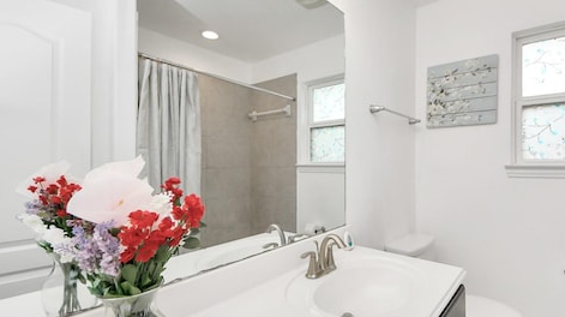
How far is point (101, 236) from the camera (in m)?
0.430
